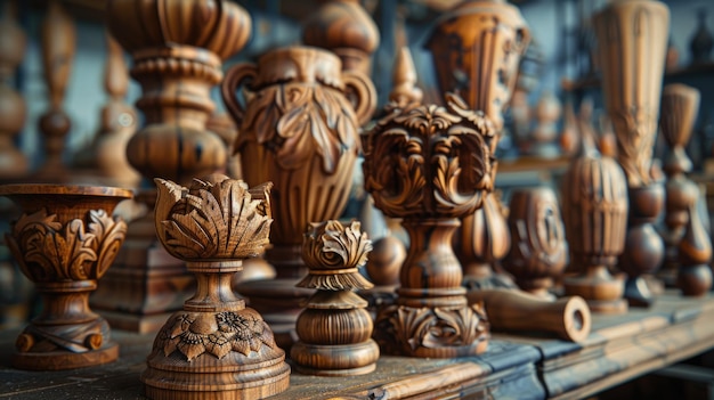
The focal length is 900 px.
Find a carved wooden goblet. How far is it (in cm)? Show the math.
Pixel: (535, 241)
Endpoints: (534, 188), (537, 295)
Span in pixels = √((537 - 534)² + (295 - 188)²) = 107 px
True span ≈ 10.9 cm
Depth = focal length × true span / span in pixels = 900 × 10.9 / 107 = 91.7 cm
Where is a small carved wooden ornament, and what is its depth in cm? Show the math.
Pixel: (429, 209)
Endpoints: (408, 63), (433, 357)
Span in pixels = √((433 - 408)² + (357 - 63)²) = 295 px
True span ≈ 23.6 cm
Depth = focal length × true span / span in pixels = 900 × 23.6 / 295 = 72.0 cm
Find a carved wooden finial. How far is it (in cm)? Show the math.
Pixel: (335, 303)
Endpoints: (335, 220), (335, 375)
Span in pixels = 375 - 220 = 155 px
True span ≈ 11.2 cm
Depth = focal length × true span / span in pixels = 900 × 11.2 / 155 = 65.0 cm
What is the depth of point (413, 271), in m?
0.73
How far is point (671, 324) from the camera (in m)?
0.95
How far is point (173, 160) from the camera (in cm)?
88.8
